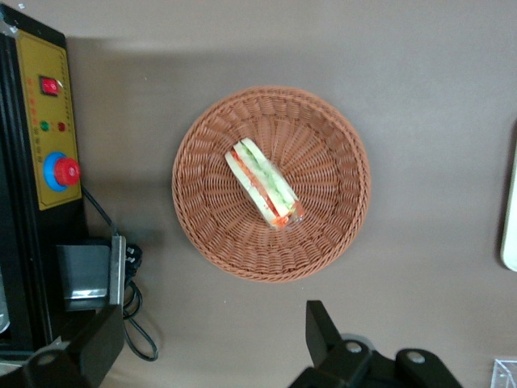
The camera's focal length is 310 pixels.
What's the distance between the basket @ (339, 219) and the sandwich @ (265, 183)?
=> 148mm
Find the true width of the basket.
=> 291mm
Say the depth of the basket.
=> 491mm
